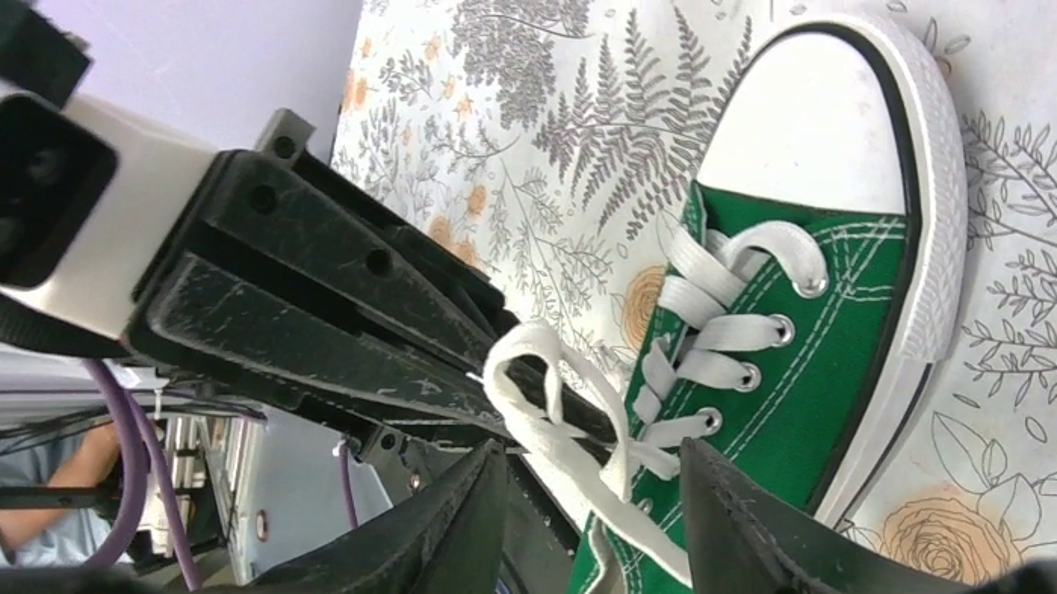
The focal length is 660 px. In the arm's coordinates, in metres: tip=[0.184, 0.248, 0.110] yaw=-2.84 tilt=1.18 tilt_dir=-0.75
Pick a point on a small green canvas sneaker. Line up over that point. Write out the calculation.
Small green canvas sneaker: pixel (796, 340)
Where the gripper would land: (782, 438)
Offset right in the picture ≈ 0.007 m
Offset up in the picture ≈ 0.028 m
Picture right, in the arm's axes = (cos(yaw), sin(yaw)) = (cos(-2.84), sin(-2.84)) = (-0.955, -0.297)
Picture up, in the arm's axes = (-sin(yaw), cos(yaw)) = (0.297, -0.955)
Move = offset right · picture right + offset up · picture up = 0.007 · (-0.955, -0.297) + 0.028 · (0.297, -0.955) = (0.002, -0.029) m
New position = tip + move = (0.184, 0.248) + (0.002, -0.029) = (0.186, 0.219) m
Distance to move = √(0.002² + (-0.029)²) = 0.029 m
Lined up to begin with (within 0.02 m)? 0.029 ≥ 0.02, so no
